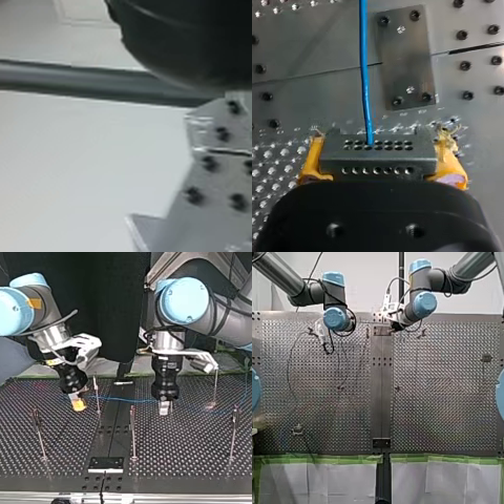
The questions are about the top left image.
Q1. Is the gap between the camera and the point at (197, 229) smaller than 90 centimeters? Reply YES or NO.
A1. YES.

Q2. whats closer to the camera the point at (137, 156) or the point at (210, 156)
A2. The point at (210, 156).

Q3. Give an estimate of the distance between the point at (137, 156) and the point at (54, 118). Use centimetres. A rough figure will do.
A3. Approximately 31 centimeters.

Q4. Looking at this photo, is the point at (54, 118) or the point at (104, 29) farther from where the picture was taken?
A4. The point at (104, 29).

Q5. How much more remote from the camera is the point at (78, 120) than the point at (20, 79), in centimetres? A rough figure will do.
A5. Approximately 107 centimeters.

